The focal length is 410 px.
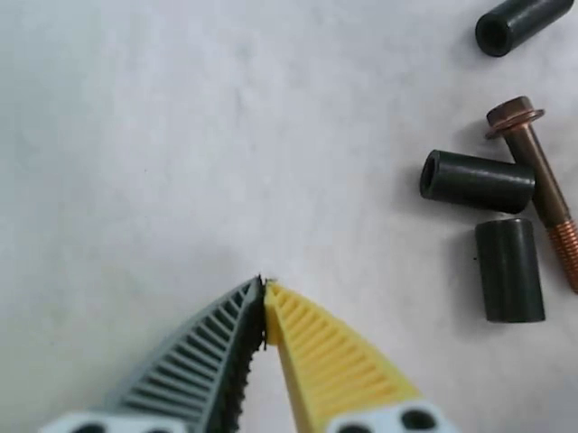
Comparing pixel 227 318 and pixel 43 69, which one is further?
pixel 43 69

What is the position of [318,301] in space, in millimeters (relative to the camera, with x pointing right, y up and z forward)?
(10, -29, 144)

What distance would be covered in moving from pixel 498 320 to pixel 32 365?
0.159 m

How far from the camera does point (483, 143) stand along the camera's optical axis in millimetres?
157

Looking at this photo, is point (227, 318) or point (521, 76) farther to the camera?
point (521, 76)

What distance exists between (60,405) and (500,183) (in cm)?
16.7

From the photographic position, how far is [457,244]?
149 mm

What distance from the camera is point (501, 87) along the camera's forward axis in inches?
6.31

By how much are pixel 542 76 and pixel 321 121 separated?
3.52 inches

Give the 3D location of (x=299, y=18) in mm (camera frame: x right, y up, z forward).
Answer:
(4, 81, 166)

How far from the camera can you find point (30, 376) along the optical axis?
0.138 meters

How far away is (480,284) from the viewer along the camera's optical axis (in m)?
0.147

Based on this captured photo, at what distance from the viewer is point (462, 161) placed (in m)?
0.142

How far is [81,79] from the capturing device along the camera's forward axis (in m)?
0.160

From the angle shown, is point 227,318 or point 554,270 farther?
point 554,270

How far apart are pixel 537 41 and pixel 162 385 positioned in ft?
0.598

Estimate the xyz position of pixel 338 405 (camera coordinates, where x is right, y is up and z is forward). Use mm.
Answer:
(10, -37, 82)

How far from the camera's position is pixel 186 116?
0.516 ft

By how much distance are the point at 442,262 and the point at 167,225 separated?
0.330 ft

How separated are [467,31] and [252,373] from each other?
0.156 metres

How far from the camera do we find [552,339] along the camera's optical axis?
0.143 meters
